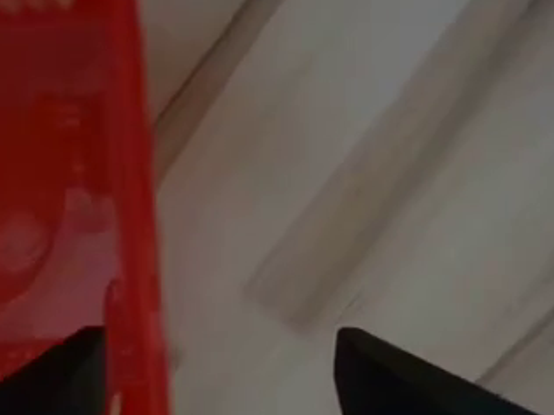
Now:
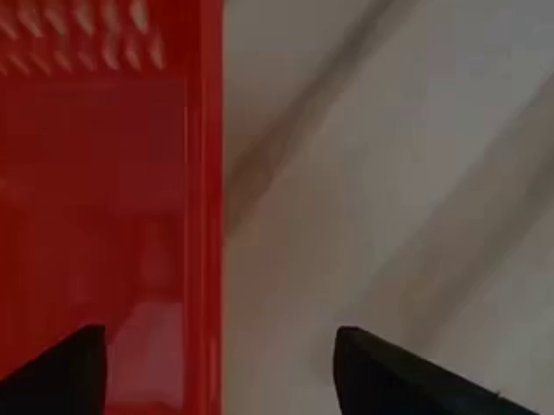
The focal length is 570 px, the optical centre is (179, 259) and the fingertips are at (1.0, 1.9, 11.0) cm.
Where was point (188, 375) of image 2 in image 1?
[134, 316]
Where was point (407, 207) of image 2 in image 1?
[343, 131]
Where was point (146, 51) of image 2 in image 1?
out of view
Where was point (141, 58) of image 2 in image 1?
[43, 2]
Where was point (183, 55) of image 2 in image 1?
[92, 2]
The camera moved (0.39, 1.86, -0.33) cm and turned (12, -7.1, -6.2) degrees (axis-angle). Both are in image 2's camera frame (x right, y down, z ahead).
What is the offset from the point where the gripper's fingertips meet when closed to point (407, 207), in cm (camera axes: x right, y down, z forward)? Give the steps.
In image 1: (343, 131)
Lens distortion: small
Corrected for the turn = (343, 131) rotated by (-12, 7.1, 6.2) degrees = (425, 272)
Shift in y = 272 − 207 = 65 px
Pixels from centre = 272 − 259 = 13 px
Depth = (focal length × move down − pixels from centre × move ahead) / shift = (570 × 1.86 − 13 × (-0.33)) / 65 = (1060.2 − (-4.29)) / 65 = 1064.49 / 65 = 16.4 cm
Right of the camera = (x − centre x) × depth / focal length = (407 − 179) × 16.4 / 570 = 6.6 cm
Down from the camera = (y − centre y) × depth / focal length = (207 − 259) × 16.4 / 570 = -1.5 cm
From the fingertips = (right, down, depth) − fingertips = (6.6, -1.5, 16.4) − (1.0, 1.9, 11.0) = (5.6, -3.4, 5.4) cm
Would the fingertips close on that exact spot? no
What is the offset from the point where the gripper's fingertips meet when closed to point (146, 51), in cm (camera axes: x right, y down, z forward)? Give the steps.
In image 1: out of view, so can't triangulate
Depth by eye ≈ 16.3 cm
Right of the camera = (x − centre x) × depth / focal length = (146 − 179) × 16.3 / 570 = -0.9 cm
Down from the camera = (y − centre y) × depth / focal length = (51 − 259) × 16.3 / 570 = -5.9 cm
From the fingertips = (right, down, depth) − fingertips = (-0.9, -5.9, 16.3) − (1.0, 1.9, 11.0) = (-1.9, -7.8, 5.3) cm
Would the fingertips close on that exact spot? no
